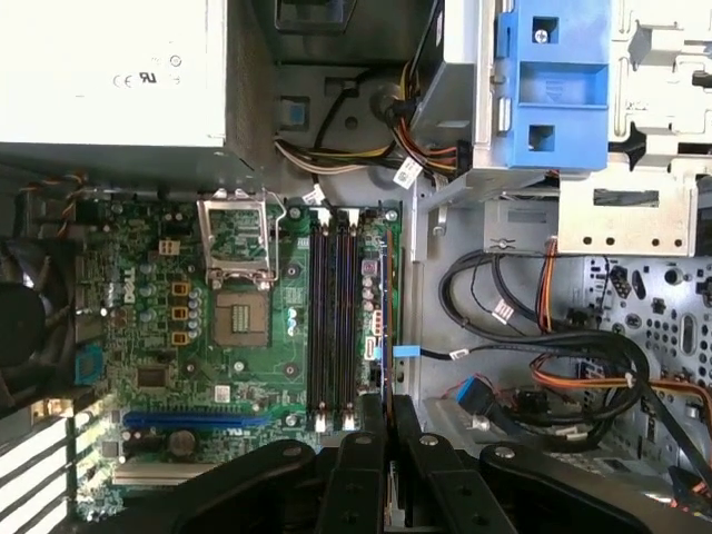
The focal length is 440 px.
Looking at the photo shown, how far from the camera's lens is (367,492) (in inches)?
3.38

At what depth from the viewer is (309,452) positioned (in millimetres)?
105

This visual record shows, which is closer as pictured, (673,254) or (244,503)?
(244,503)

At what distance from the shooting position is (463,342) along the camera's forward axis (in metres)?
0.347

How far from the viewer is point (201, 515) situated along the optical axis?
0.270 feet

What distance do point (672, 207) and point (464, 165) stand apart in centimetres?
13.9

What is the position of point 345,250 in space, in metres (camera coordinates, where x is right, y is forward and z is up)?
(-0.008, 0.324, 0.016)

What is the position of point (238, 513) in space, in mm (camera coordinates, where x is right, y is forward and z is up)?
(-25, 90, -50)

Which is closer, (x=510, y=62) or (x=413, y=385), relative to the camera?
(x=510, y=62)

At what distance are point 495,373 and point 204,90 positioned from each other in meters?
0.286

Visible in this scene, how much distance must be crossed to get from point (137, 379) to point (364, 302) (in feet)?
0.597

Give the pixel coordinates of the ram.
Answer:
[389,302]

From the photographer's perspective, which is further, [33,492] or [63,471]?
[63,471]

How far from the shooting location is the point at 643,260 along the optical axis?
28.1 cm

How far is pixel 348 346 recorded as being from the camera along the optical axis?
32.7 centimetres

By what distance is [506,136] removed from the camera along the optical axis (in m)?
0.183

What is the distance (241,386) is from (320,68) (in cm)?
24.9

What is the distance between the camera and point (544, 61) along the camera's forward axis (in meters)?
0.175

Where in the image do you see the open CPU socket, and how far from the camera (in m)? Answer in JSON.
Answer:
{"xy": [239, 323], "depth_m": 0.330}
